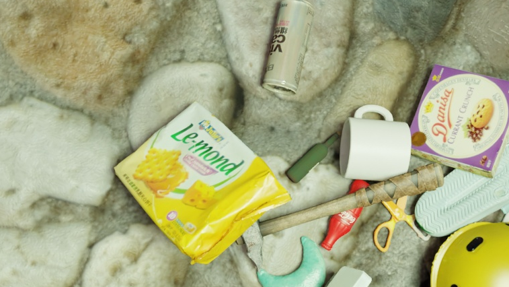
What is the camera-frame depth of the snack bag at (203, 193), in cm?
84.9
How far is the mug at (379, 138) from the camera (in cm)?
94.0
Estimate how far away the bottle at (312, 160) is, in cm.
95.2
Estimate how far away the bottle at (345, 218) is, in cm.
95.4
